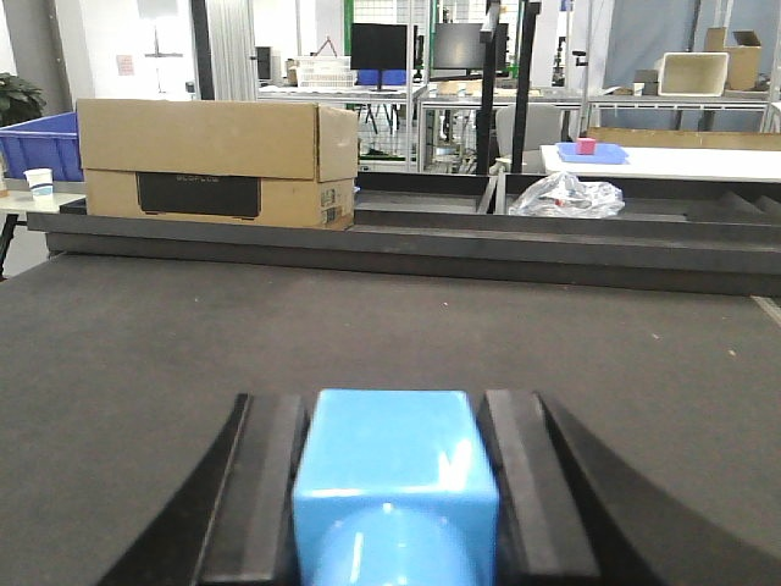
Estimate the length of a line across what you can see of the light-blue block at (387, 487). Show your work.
Physical size ≈ 2.9 cm
Endpoints: (293, 487), (497, 487)
Size in pixels = 497 − 293 = 204 px
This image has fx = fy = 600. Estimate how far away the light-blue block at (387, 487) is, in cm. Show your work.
Depth = focal length × physical size ÷ size in pixels = 600 × 2.9 ÷ 204 = 8.5 cm
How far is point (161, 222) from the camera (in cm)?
108.9
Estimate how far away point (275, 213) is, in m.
1.07
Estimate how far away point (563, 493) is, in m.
0.09
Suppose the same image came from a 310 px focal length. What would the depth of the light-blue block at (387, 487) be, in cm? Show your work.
Depth = focal length × physical size ÷ size in pixels = 310 × 2.9 ÷ 204 = 4.4 cm
